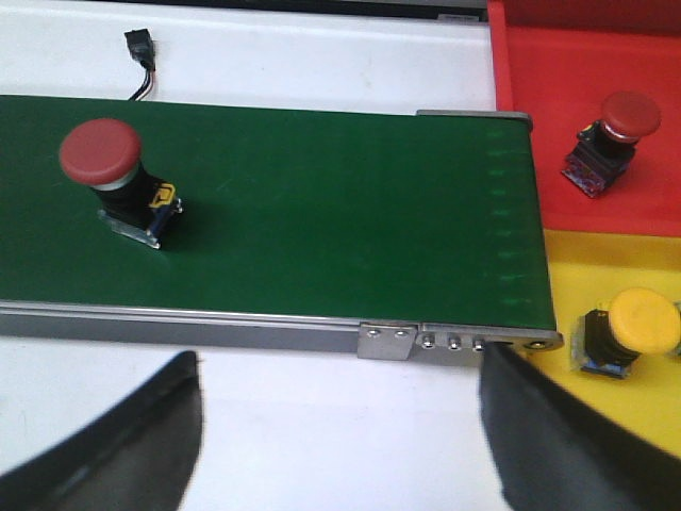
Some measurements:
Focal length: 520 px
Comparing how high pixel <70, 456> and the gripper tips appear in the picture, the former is lower.
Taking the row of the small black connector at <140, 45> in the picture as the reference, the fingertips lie below it.
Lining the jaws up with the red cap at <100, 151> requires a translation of 11.8 centimetres left and 2.3 centimetres up.
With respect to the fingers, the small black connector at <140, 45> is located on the left.
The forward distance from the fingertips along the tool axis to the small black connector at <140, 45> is 39.6 centimetres.
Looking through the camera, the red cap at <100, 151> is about 25.3 centimetres away.
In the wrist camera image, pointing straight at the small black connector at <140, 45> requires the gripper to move up.
